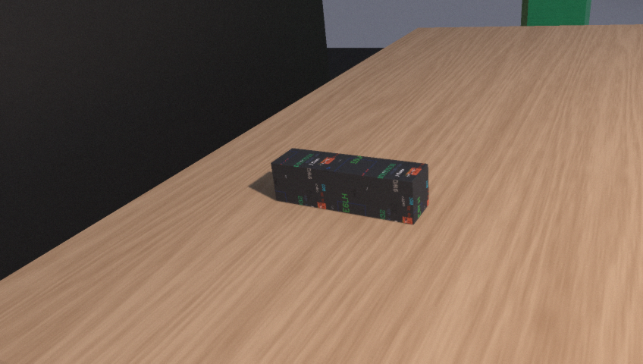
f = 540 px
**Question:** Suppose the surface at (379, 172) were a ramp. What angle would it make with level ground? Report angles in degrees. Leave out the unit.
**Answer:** 0

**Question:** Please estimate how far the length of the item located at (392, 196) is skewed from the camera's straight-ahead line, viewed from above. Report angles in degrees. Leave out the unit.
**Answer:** 58

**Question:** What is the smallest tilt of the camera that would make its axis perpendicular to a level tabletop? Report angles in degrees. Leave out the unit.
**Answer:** 65

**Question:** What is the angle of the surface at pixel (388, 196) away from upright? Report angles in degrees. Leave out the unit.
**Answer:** 0

